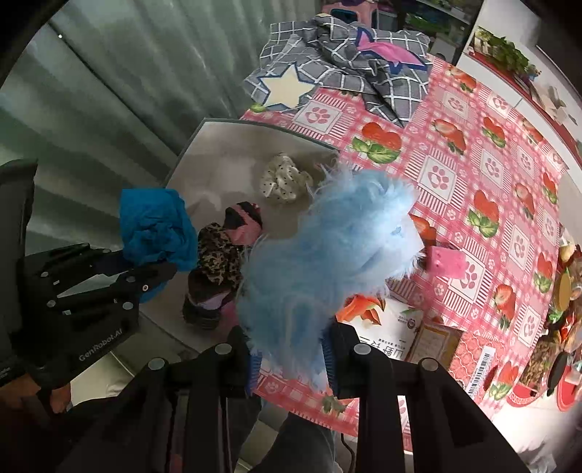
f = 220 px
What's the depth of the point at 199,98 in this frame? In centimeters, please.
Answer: 65.1 centimeters
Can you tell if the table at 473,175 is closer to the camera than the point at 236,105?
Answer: Yep
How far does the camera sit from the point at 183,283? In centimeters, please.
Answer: 33.0 centimeters
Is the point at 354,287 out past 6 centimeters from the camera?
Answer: Yep
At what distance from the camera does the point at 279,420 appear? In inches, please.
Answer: 26.9 inches
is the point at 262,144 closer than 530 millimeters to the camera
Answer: Yep
